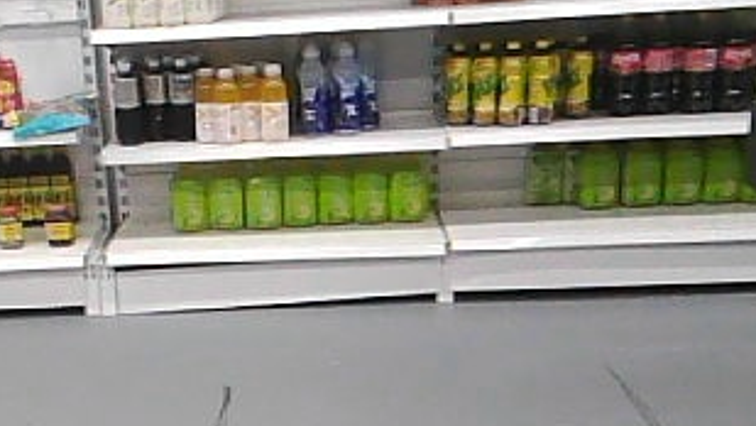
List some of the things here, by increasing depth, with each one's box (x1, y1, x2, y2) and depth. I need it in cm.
1. white shelf: [91, 5, 450, 47]; 298.4 cm
2. white shelf: [448, 113, 751, 149]; 301.4 cm
3. white shelf: [100, 122, 448, 166]; 305.4 cm
4. green bottle: [663, 140, 705, 206]; 320.0 cm
5. green bottle: [577, 142, 621, 211]; 322.4 cm
6. green bottle: [621, 142, 663, 208]; 323.4 cm
7. green bottle: [524, 144, 565, 206]; 333.3 cm

